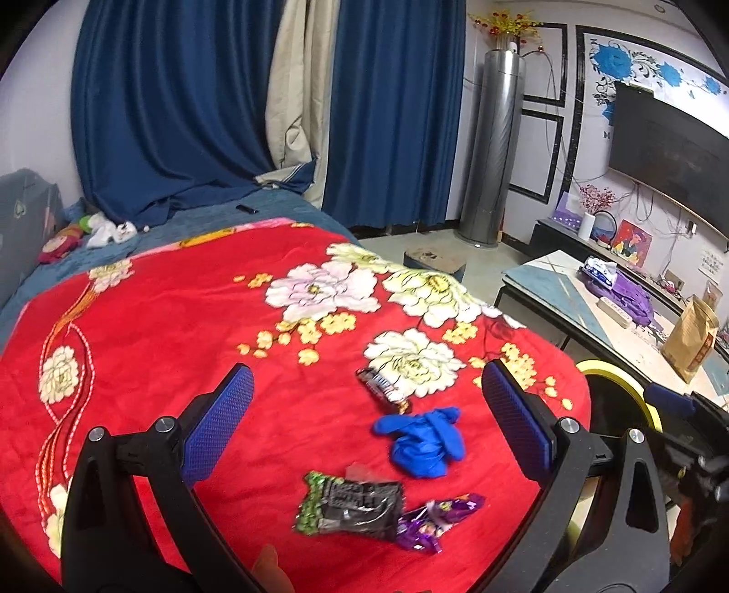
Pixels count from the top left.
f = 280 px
Q1. what is distance of pixel [338, 420] to the camera
A1. Maybe 0.24m.

Q2. camera to pixel [340, 252] distance pls
A2. It's about 0.53m away.

Q3. how far pixel [532, 220] from pixel [355, 224]
A3. ~1.59m

Q4. Tell me if pixel [261, 344] is nearer to the camera than 0.13m.
A4. no

